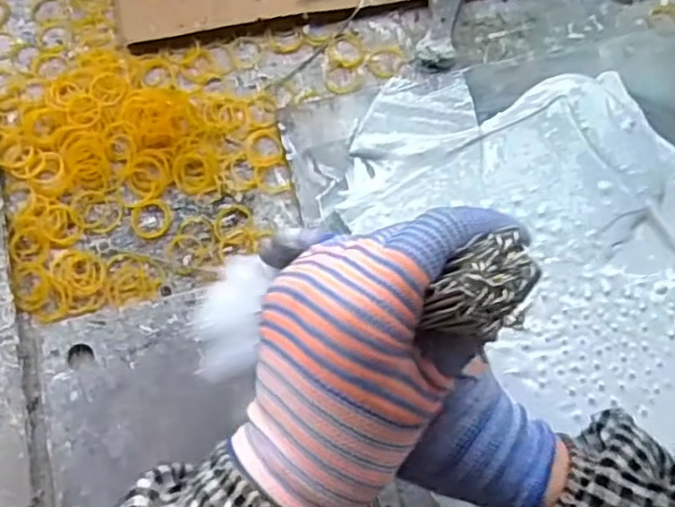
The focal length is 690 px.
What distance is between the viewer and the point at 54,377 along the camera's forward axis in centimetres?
45.7

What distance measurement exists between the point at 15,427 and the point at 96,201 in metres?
0.168

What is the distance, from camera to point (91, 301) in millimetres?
479

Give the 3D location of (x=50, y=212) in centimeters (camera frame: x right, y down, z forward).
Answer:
(-21.3, -3.0, 49.5)

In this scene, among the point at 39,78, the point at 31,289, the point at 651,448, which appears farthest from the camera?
the point at 39,78

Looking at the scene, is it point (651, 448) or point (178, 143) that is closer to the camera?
point (651, 448)

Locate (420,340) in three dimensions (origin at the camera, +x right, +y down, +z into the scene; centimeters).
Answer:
(3.2, 3.4, 27.1)

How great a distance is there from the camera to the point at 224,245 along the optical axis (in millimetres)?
499

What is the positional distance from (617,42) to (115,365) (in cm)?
46.2

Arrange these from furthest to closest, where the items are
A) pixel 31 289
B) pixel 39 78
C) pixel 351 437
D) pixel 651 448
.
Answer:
pixel 39 78 > pixel 31 289 > pixel 651 448 > pixel 351 437

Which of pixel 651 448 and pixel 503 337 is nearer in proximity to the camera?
pixel 651 448

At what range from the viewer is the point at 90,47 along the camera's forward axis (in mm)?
540

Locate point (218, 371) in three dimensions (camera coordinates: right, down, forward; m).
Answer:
(-0.063, 0.062, 0.360)

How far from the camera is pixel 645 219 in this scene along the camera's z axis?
1.681ft

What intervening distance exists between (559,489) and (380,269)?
15.5 cm

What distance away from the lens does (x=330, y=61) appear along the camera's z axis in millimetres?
552

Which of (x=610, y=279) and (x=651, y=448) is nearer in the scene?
(x=651, y=448)

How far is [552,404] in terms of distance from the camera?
0.468 metres

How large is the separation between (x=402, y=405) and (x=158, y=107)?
1.136 feet

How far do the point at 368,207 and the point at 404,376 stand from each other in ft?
0.861

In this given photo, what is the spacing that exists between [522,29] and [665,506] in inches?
15.10

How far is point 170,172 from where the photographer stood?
511 millimetres

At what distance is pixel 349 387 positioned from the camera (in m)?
0.250
